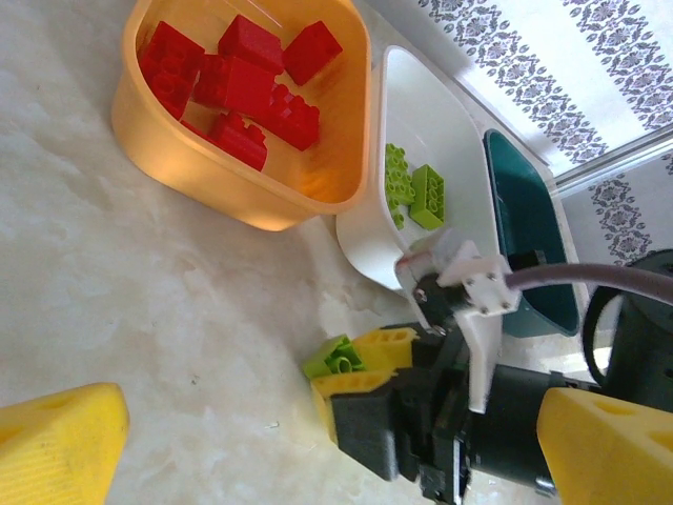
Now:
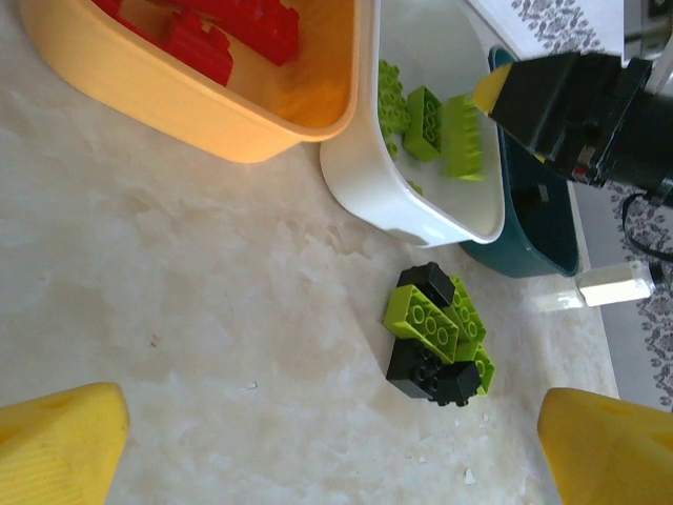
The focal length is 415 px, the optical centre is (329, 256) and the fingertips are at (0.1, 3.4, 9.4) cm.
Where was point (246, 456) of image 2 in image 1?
[268, 489]
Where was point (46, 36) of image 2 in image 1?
[130, 135]
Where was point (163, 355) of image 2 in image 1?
[201, 392]
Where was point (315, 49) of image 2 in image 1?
[332, 138]
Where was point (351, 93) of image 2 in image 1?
[362, 173]
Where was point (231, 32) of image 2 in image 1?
[265, 126]
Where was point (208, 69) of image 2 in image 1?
[247, 157]
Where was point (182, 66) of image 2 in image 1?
[226, 155]
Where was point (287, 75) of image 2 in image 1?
[308, 158]
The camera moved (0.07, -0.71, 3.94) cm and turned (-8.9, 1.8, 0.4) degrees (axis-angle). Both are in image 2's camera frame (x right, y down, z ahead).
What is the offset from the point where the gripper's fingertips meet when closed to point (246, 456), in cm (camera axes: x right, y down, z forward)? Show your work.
Same point in image 1: (268, 489)
Lens distortion: small
Corrected for the turn = (268, 489) rotated by (8.9, -1.8, -0.4) degrees = (261, 412)
Parallax in y = 412 − 456 = -44 px
Pixels from centre = 412 − 256 = 156 px
Depth = (focal length × move down − pixels from centre × move ahead) / parallax = (415 × (-0.71) − 156 × 3.94) / (-44) = (-294.65 − 614.64) / (-44) = -909.29 / (-44) = 20.7 cm
Right of the camera = (x − centre x) × depth / focal length = (246 − 329) × 20.7 / 415 = -4.1 cm
Down from the camera = (y − centre y) × depth / focal length = (456 − 256) × 20.7 / 415 = 10.0 cm
Offset = (right, down, depth) − fingertips = (-4.1, 10.0, 20.7) − (0.1, 3.4, 9.4) = (-4.2, 6.6, 11.3) cm
Is that point where the fingertips would close? no
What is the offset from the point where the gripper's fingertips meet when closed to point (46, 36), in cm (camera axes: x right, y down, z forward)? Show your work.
Same point in image 1: (130, 135)
Lens distortion: small
Corrected for the turn = (130, 135) rotated by (8.9, -1.8, -0.4) degrees = (100, 60)
Parallax in x = 100 − 46 = 54 px
Pixels from centre = 100 − 329 = -229 px
Depth = (focal length × move right − pixels from centre × move ahead) / parallax = (415 × 0.07 − (-229) × 3.94) / 54 = (29.05 − (-902.26)) / 54 = 931.31 / 54 = 17.2 cm
Right of the camera ≈ -11.9 cm
Down from the camera ≈ -9.2 cm
Offset = (right, down, depth) − fingertips = (-11.9, -9.2, 17.2) − (0.1, 3.4, 9.4) = (-12.0, -12.6, 7.8) cm
Is that point where the fingertips would close? no
